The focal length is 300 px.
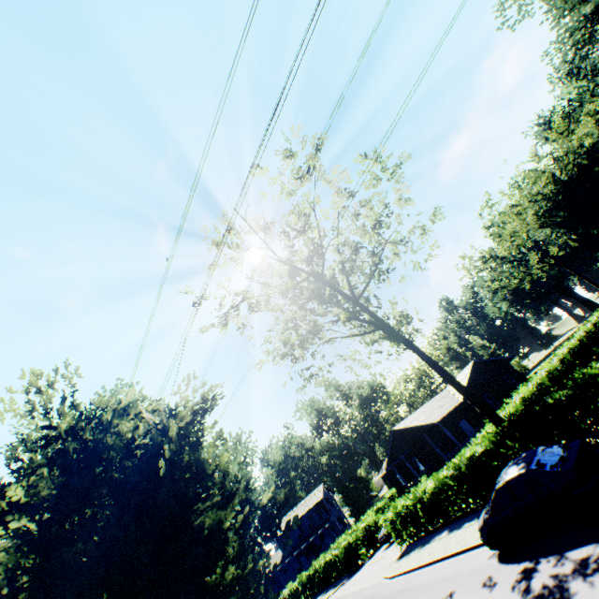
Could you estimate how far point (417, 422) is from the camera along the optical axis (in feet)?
94.1

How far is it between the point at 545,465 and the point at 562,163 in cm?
4232

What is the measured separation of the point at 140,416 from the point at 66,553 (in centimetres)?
224

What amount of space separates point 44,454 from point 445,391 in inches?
1516

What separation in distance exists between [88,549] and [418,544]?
22.3 metres

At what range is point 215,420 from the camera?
12.5 ft

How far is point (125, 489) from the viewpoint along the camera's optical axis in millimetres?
4195

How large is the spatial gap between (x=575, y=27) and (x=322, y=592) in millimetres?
64900

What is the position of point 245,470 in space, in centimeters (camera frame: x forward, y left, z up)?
(3133, 563, -1787)

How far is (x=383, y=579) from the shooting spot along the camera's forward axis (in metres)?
18.0

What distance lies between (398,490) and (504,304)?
5989 cm

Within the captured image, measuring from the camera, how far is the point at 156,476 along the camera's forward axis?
3.92 m

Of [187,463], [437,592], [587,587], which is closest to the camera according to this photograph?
[187,463]

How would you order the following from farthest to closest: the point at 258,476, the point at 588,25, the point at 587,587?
the point at 258,476
the point at 588,25
the point at 587,587

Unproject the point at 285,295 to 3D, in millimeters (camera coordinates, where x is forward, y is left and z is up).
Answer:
(19625, 889, 276)

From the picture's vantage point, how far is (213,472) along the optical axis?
4.38 metres

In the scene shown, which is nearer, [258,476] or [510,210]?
[510,210]

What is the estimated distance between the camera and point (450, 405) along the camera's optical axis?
28734mm

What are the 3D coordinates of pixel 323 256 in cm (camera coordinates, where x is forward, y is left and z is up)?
(2066, -165, 294)

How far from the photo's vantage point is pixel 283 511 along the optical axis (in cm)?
452

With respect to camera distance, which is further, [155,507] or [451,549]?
[451,549]

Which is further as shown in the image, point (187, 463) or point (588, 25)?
point (588, 25)

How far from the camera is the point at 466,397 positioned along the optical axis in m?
18.2
